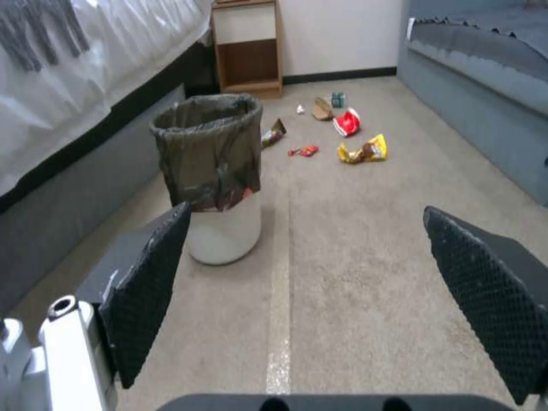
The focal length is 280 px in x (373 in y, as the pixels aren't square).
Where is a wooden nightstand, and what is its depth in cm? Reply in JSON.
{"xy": [246, 24], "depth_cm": 159.7}
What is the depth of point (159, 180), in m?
1.04
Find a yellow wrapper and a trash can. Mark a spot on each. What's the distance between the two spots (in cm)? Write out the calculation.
Yellow wrapper: pixel (374, 150), depth ≈ 100.0 cm
Trash can: pixel (208, 135), depth ≈ 52.7 cm
Offset in the image plane ≈ 48.7 cm
Depth offset = 100.0 − 52.7 = 47.3 cm
Distance = √(offset in the image plane² + depth offset²) = √(48.7² + 47.3²) = 67.9 cm
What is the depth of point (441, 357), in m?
0.44
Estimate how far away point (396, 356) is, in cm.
45.3
